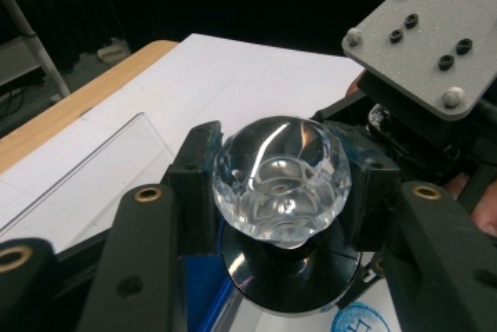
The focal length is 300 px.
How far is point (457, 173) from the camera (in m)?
0.140
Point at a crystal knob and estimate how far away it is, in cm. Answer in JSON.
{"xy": [282, 169], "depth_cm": 9.0}
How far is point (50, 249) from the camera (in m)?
0.061
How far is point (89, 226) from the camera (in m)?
0.221
